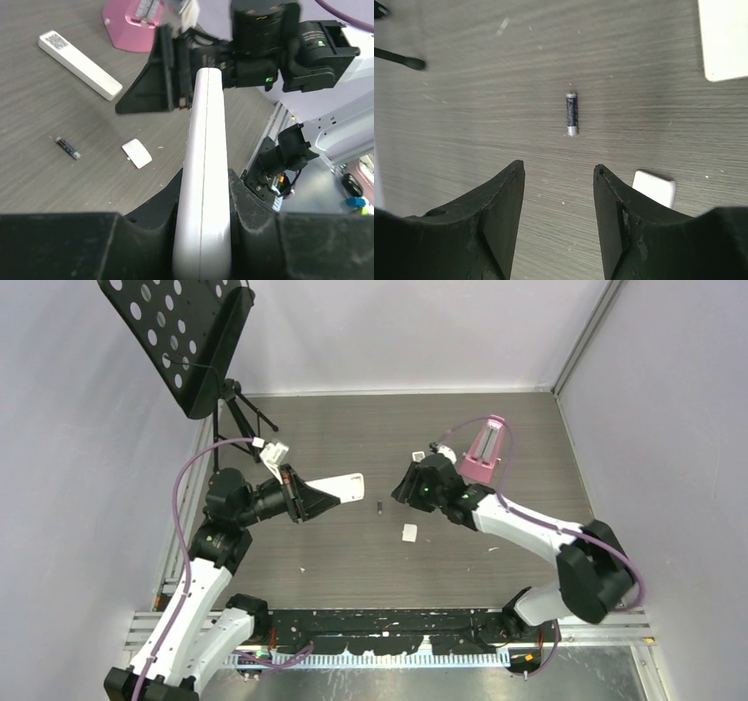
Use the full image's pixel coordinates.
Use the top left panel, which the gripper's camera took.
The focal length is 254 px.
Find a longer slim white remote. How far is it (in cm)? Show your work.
Position in the image: (78, 56)
Edge pixels: (73, 73), (85, 56)
Size in the image = sqrt((85 - 73)^2 + (73 - 56)^2) = 21 px
Physical size: about 3.8 cm
Distance from the camera = focal length * physical size / size in the image = 254 * 3.8 / 21 = 46.0 cm
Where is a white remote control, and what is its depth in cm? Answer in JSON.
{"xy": [208, 146], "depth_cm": 10.0}
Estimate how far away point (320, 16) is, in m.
0.67
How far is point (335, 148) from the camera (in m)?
0.87
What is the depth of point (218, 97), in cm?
13.4
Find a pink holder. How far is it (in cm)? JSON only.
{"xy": [137, 23], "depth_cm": 51.2}
